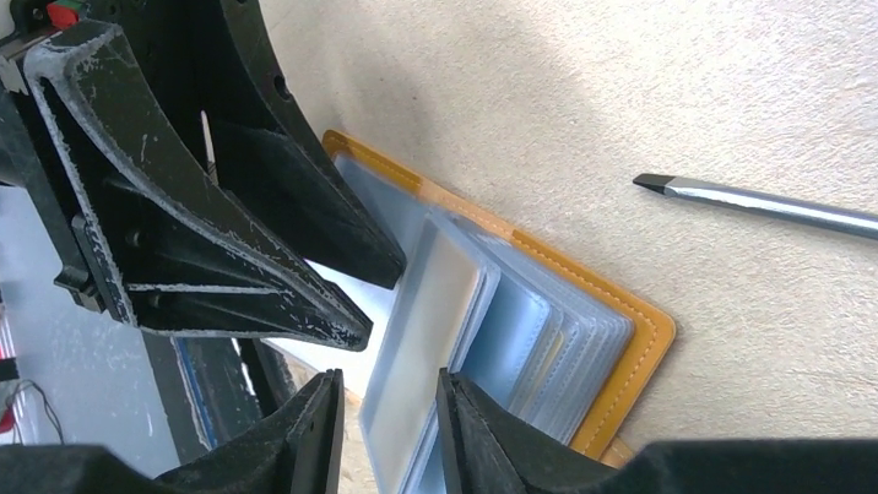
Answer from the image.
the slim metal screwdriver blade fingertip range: 114 mm
